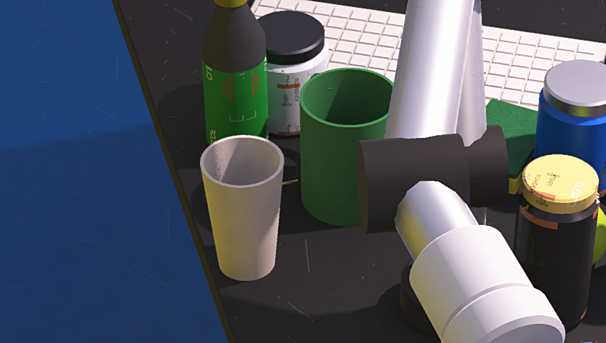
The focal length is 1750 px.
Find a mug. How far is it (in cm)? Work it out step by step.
Location: (339, 142)
Edges: (323, 220), (350, 67)
Span in the image = sqrt((350 - 323)^2 + (220 - 67)^2) = 155 px
Actual span: about 13.6 cm
Depth = focal length * actual span / span in the image = 1750 * 13.6 / 155 = 153.5 cm
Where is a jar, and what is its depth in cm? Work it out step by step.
Location: (558, 231)
Edges: (514, 235), (594, 245)
Span in the image = sqrt((594 - 514)^2 + (245 - 235)^2) = 81 px
Actual span: about 6.2 cm
Depth = focal length * actual span / span in the image = 1750 * 6.2 / 81 = 134.0 cm
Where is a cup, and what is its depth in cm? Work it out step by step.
Location: (244, 206)
Edges: (231, 278), (244, 135)
Span in the image = sqrt((244 - 231)^2 + (278 - 135)^2) = 144 px
Actual span: about 12.3 cm
Depth = focal length * actual span / span in the image = 1750 * 12.3 / 144 = 149.5 cm
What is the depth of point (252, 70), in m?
1.528
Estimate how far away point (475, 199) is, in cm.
133.4
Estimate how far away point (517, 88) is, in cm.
165.0
